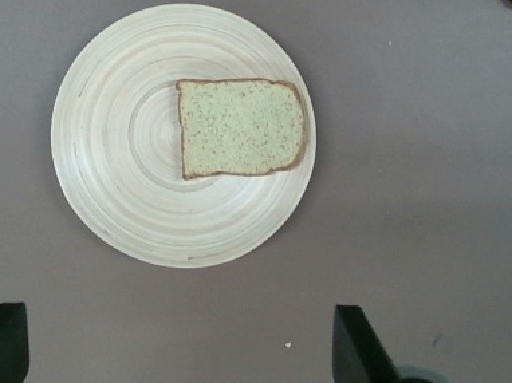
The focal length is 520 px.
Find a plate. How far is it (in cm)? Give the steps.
Position in the image: (115, 121)
Edge pixels: (51, 135), (315, 135)
Span in pixels = 315 - 51 = 264 px
Physical span ≈ 30.1 cm
Depth = focal length · physical span / span in pixels = 520 · 30.1 / 264 = 59.3 cm
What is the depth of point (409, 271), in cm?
64.4
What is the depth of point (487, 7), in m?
0.62
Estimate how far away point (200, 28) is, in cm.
58.7
